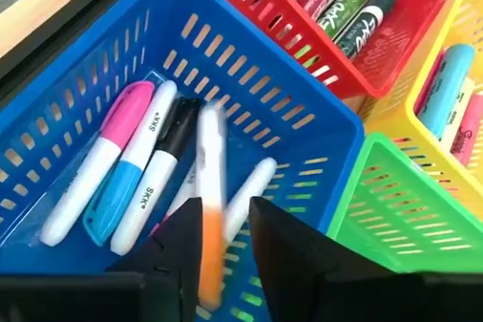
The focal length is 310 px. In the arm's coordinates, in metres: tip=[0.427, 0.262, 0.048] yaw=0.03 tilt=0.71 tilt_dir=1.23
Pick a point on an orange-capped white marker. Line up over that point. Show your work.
Orange-capped white marker: at (210, 208)
Going straight down, the gripper lands at: (210, 219)
Offset right in the image: about 0.001 m
Offset up in the image: about 0.004 m
Image right, in the arm's axes = (cos(yaw), sin(yaw)) = (cos(0.03), sin(0.03)) = (1.000, 0.030)
Image up, in the arm's axes = (-sin(yaw), cos(yaw)) = (-0.030, 1.000)
Move = offset right * image right + offset up * image up = 0.001 * (1.000, 0.030) + 0.004 * (-0.030, 1.000) = (0.001, 0.004) m
Goal = tip + move = (0.427, 0.262) + (0.001, 0.004) = (0.428, 0.266) m
Distance to move = sqrt(0.001^2 + 0.004^2) = 0.004 m
Lined up before the move (within 0.02 m)? 0.004 < 0.02, so yes
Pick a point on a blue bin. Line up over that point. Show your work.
Blue bin: at (36, 140)
Going straight down, the gripper lands at: (210, 219)
Offset right in the image: about -0.068 m
Offset up in the image: about 0.025 m
Image right, in the arm's axes = (cos(yaw), sin(yaw)) = (cos(0.03), sin(0.03)) = (1.000, 0.030)
Image up, in the arm's axes = (-sin(yaw), cos(yaw)) = (-0.030, 1.000)
Move = offset right * image right + offset up * image up = -0.068 * (1.000, 0.030) + 0.025 * (-0.030, 1.000) = (-0.069, 0.023) m
Goal = tip + move = (0.427, 0.262) + (-0.069, 0.023) = (0.358, 0.285) m
Distance to move = sqrt((-0.069)^2 + 0.023^2) = 0.073 m
Lined up before the move (within 0.02 m)? 0.073 >= 0.02, so no
